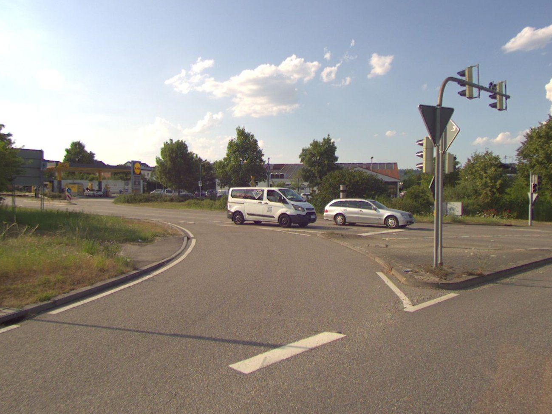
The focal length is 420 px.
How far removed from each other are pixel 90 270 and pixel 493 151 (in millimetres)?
40198

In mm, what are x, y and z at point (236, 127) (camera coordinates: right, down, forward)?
(-5102, -9784, 53461)

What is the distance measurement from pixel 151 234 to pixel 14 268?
749 cm

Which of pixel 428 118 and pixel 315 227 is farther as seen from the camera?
pixel 315 227

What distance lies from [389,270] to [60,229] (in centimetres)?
1286

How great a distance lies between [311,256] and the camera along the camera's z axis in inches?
426

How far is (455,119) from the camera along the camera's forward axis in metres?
8.73

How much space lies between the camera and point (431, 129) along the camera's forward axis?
816 centimetres

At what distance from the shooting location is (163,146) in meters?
55.3

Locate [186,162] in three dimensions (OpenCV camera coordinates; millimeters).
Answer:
(-11745, -5664, 54441)

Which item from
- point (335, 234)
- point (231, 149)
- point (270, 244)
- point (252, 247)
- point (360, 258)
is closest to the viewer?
point (360, 258)

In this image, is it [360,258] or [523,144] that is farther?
[523,144]

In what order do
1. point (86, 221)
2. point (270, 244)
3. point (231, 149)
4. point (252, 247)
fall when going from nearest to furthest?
point (252, 247)
point (270, 244)
point (86, 221)
point (231, 149)

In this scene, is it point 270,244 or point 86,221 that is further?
point 86,221

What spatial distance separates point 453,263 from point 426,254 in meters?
1.45

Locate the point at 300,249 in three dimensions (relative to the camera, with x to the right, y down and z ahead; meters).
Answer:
(0.68, 1.17, 12.16)

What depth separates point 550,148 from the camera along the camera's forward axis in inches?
1217

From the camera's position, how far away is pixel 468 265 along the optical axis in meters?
8.71

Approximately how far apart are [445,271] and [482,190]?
3445 centimetres

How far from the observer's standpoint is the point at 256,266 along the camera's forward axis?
921 cm

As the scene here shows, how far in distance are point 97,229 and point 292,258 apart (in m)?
9.66

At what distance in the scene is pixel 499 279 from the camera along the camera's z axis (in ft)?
26.6

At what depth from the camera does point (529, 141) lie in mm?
34576
